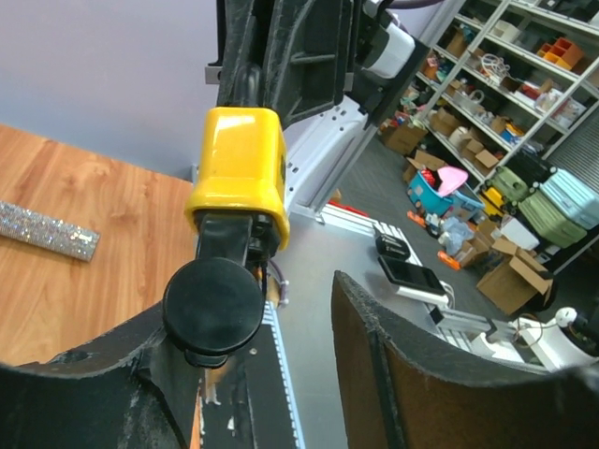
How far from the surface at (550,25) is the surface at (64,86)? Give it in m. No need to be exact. 4.85m.
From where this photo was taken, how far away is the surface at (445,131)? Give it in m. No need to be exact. 4.56m.
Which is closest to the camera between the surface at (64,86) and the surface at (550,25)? The surface at (64,86).
